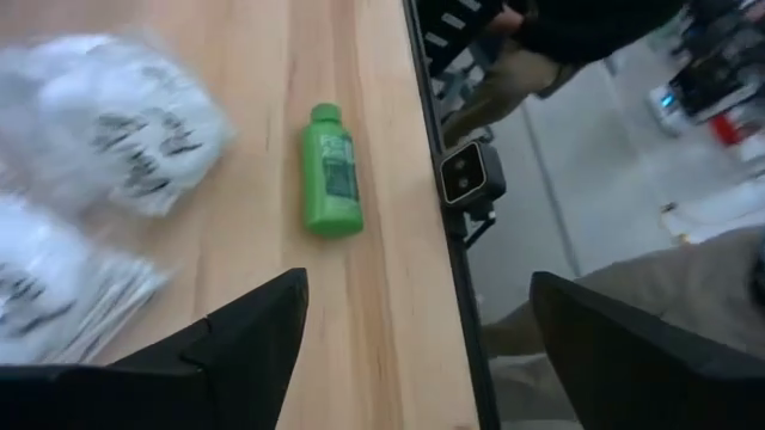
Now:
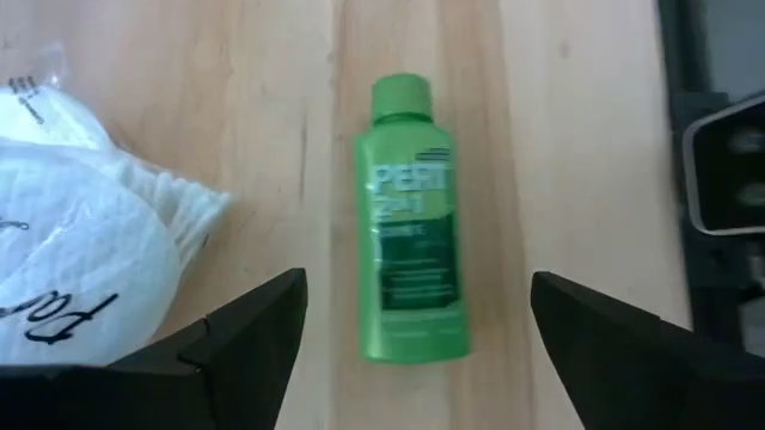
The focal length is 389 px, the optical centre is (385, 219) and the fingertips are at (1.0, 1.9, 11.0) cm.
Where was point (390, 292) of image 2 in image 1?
[330, 187]
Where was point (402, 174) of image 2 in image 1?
[334, 141]
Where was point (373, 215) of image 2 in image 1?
[321, 154]
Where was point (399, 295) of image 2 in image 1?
[335, 189]
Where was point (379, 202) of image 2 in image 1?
[325, 149]
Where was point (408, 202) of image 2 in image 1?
[337, 152]
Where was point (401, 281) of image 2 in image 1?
[335, 184]
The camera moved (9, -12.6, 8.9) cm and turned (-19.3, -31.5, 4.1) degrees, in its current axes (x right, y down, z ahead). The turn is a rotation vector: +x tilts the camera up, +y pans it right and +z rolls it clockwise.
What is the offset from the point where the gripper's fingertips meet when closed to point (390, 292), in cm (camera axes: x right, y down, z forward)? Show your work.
Match in image 1: (330, 187)
Lens distortion: small
Corrected for the turn = (330, 187) rotated by (19.3, 31.5, -4.1) degrees = (553, 30)
Disparity in y = 30 - 292 = -262 px
Pixels from centre = 30 - 219 = -189 px
Depth = (focal length * move down - pixels from centre * move ahead) / disparity = (389 * (-12.6) - (-189) * 8.9) / (-262) = (-4901.4 - (-1682.1)) / (-262) = -3219.3 / (-262) = 12.3 cm
Right of the camera = (x - centre x) * depth / focal length = (390 - 385) * 12.3 / 389 = 0.2 cm
Down from the camera = (y - centre y) * depth / focal length = (292 - 219) * 12.3 / 389 = 2.3 cm
Offset = (right, down, depth) - fingertips = (0.2, 2.3, 12.3) - (1.0, 1.9, 11.0) = (-0.8, 0.4, 1.3) cm
Between the fingers? maybe
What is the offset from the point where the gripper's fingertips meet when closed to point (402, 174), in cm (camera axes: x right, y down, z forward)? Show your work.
Match in image 1: (334, 141)
Lens distortion: small
Corrected for the turn = (334, 141) rotated by (19.3, 31.5, -4.1) degrees = (557, -33)
Disparity in y = -33 - 174 = -207 px
Pixels from centre = -33 - 219 = -252 px
Depth = (focal length * move down - pixels from centre * move ahead) / disparity = (389 * (-12.6) - (-252) * 8.9) / (-207) = (-4901.4 - (-2242.8)) / (-207) = -2658.6 / (-207) = 12.8 cm
Right of the camera = (x - centre x) * depth / focal length = (402 - 385) * 12.8 / 389 = 0.6 cm
Down from the camera = (y - centre y) * depth / focal length = (174 - 219) * 12.8 / 389 = -1.5 cm
Offset = (right, down, depth) - fingertips = (0.6, -1.5, 12.8) - (1.0, 1.9, 11.0) = (-0.4, -3.4, 1.8) cm
Between the fingers? no
